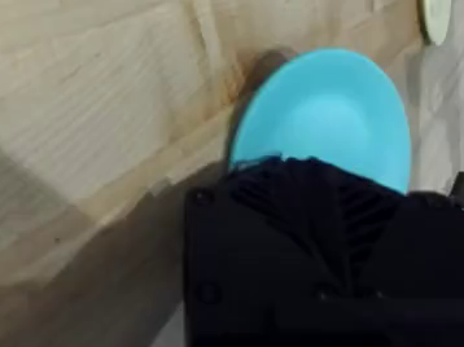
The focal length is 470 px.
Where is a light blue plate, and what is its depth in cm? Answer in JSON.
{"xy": [324, 111], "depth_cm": 18.6}
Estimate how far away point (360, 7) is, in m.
0.311
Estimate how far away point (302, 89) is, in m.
0.177
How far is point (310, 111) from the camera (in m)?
0.183
